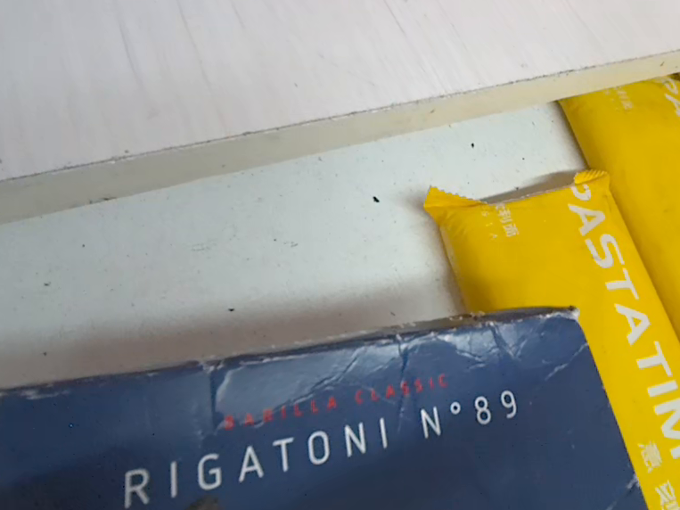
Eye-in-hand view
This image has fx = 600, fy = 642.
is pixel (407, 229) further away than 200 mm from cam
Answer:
yes
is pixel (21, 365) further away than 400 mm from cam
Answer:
no
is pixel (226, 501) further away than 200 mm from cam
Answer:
no
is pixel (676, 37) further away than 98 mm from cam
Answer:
yes
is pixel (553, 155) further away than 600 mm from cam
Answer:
no
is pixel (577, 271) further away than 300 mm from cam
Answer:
no
